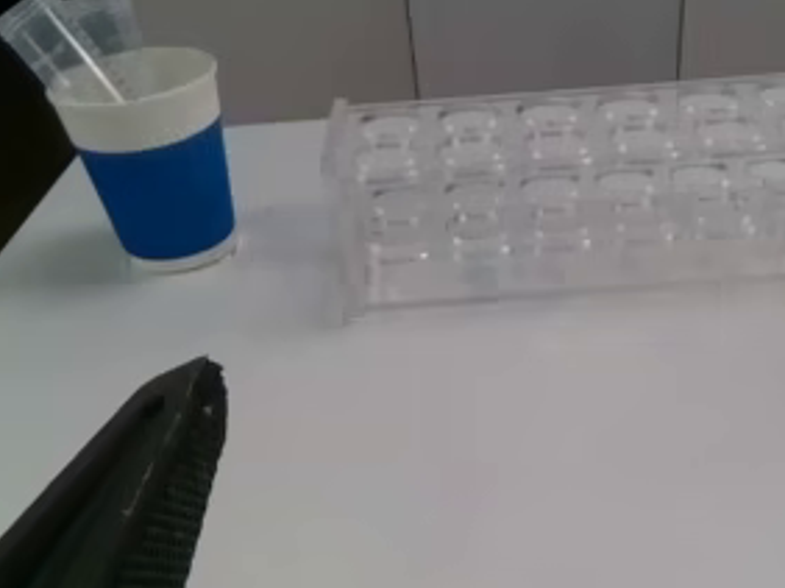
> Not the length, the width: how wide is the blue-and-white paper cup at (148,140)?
2.5 in
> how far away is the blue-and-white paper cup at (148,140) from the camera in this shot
16.1 in
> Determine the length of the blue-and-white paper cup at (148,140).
4.2 in
